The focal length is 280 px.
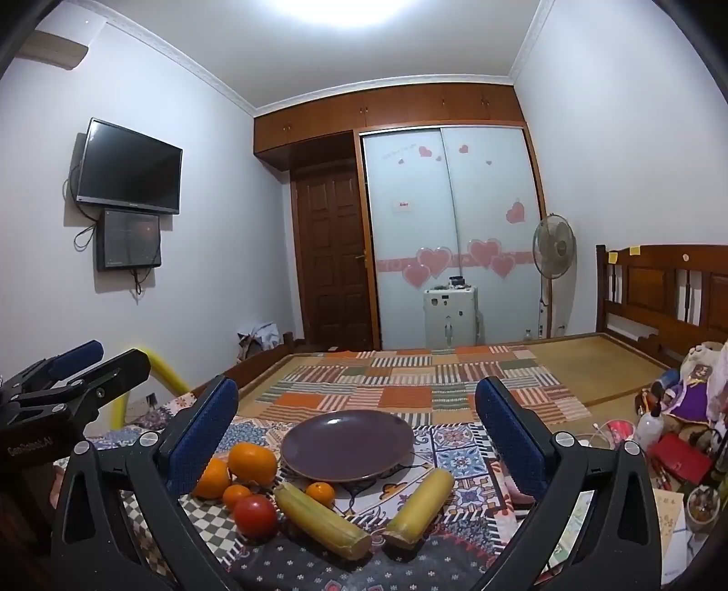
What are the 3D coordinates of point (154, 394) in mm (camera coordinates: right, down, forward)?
(-1111, 514, 1199)

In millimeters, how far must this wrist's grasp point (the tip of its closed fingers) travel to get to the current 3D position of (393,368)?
1144

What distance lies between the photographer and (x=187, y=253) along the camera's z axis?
61.37 inches

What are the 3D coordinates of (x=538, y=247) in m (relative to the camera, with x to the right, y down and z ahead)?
(1.151, -0.339, 1.484)

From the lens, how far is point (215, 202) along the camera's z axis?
6.058 ft

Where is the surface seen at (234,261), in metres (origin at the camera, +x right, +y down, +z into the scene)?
(-0.973, -0.324, 2.090)

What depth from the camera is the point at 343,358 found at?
4.791 ft

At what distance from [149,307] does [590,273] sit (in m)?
2.647

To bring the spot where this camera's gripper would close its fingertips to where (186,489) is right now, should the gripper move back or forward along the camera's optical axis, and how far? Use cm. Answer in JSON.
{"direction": "back", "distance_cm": 6.7}

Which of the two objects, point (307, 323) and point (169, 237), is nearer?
point (169, 237)

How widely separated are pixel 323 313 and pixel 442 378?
2160 millimetres

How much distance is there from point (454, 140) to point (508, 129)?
1.748 ft

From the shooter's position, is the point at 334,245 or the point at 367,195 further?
the point at 334,245

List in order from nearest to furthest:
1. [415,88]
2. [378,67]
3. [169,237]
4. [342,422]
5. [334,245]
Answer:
1. [342,422]
2. [169,237]
3. [378,67]
4. [415,88]
5. [334,245]

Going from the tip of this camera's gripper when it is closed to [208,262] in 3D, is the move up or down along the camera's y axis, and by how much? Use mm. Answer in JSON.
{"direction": "up", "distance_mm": 310}

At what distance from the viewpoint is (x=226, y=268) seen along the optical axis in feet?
6.503

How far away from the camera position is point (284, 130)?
226.2 cm

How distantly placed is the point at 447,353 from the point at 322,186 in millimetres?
2332

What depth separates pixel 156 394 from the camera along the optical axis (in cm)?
121.2

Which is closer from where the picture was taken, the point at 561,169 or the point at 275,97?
the point at 561,169

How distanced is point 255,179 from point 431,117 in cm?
172.3

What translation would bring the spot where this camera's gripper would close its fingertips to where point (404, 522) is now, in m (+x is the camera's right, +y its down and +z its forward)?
(0.044, 0.170, 0.072)

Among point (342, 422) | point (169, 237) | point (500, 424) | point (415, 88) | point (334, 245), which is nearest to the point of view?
point (500, 424)

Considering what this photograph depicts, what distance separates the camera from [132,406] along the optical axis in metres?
1.015

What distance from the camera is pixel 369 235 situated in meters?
2.221

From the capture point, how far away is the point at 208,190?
1.750 meters

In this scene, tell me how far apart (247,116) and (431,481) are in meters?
3.015
